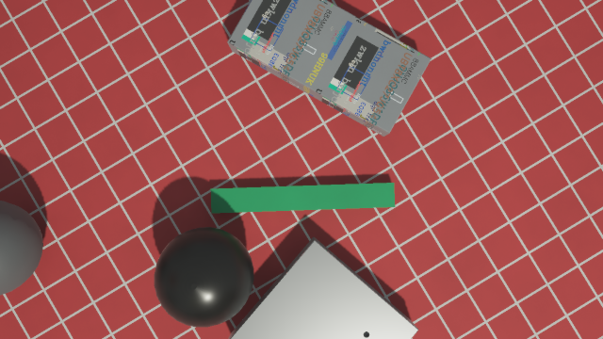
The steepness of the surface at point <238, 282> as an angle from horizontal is 52 deg.
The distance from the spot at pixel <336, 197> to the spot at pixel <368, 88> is 8 centimetres.
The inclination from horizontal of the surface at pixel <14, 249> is 62 deg.
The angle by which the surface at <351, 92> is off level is 0 deg.
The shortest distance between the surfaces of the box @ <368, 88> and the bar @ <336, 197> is 4 centimetres.
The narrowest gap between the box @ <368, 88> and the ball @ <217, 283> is 12 centimetres.
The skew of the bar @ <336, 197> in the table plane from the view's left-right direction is 2 deg.
